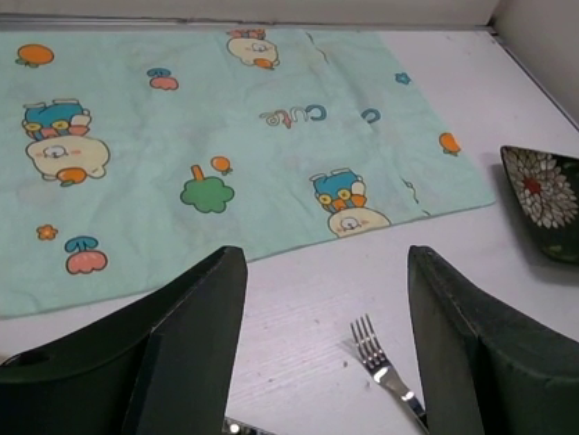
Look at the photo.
Are my fingertips within 74 cm of the knife?
1) No
2) Yes
Answer: 2
